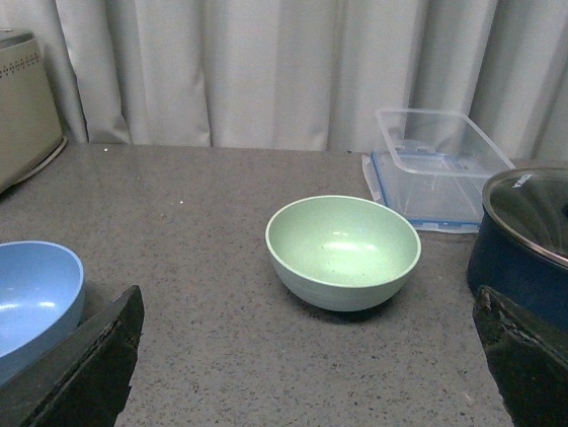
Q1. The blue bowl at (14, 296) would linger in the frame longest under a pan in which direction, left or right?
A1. left

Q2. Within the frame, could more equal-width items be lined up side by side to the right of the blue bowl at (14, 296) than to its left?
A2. yes

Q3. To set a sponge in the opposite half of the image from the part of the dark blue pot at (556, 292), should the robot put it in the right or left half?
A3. left

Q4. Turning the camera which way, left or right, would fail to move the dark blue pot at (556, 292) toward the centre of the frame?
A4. left

